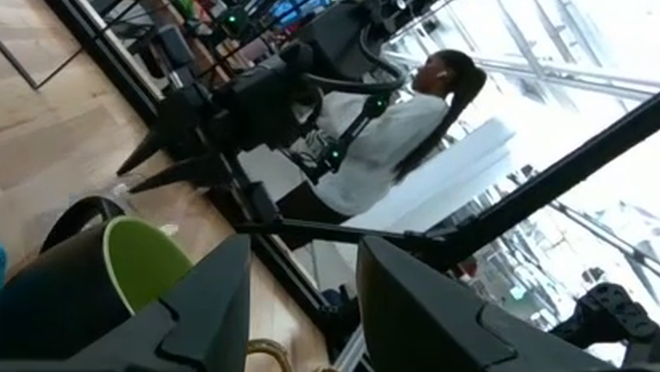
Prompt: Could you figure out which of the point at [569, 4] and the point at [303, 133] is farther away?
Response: the point at [569, 4]

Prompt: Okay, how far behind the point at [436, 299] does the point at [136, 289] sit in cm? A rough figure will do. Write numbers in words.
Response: twenty-two centimetres

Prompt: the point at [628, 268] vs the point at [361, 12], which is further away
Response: the point at [628, 268]

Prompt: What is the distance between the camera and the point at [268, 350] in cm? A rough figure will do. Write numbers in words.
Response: thirty-six centimetres

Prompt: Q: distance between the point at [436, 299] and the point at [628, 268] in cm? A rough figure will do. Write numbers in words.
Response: five hundred nineteen centimetres

